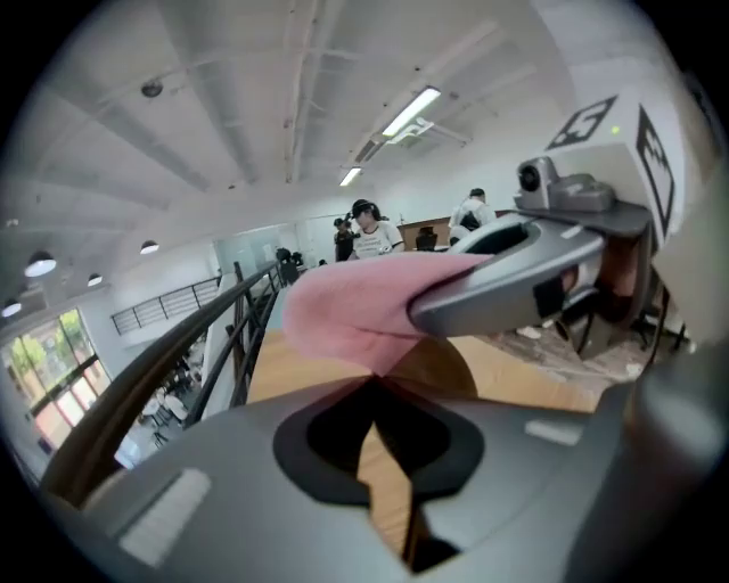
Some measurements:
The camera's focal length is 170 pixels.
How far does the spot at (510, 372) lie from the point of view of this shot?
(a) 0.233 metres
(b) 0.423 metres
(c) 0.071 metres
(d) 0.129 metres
(b)
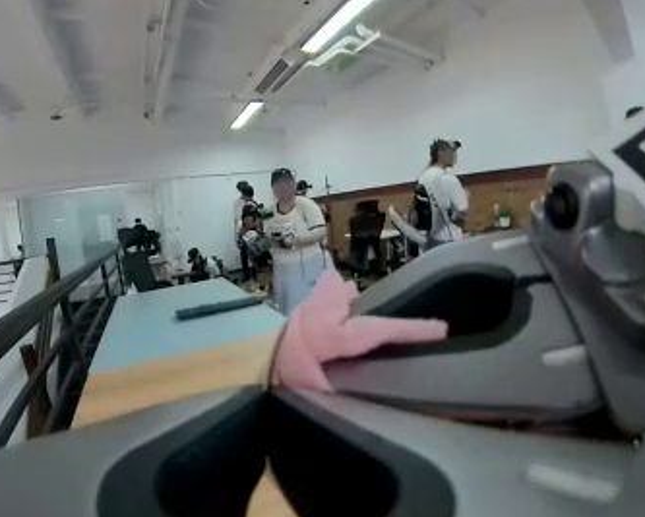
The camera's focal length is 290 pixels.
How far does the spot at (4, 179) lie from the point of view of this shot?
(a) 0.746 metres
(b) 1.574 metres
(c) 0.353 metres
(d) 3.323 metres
(d)
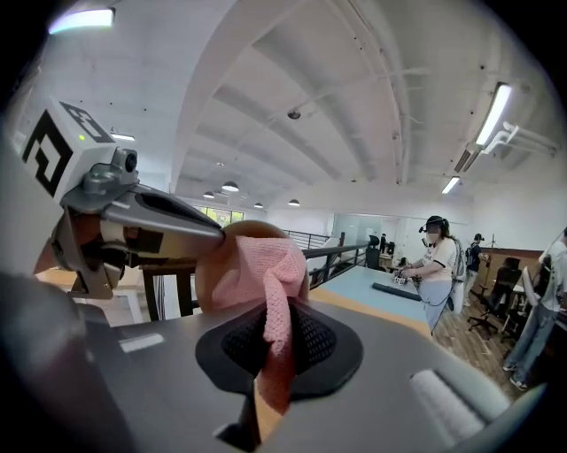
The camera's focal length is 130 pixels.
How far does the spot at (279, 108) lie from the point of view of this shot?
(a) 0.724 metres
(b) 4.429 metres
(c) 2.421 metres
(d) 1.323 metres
(c)
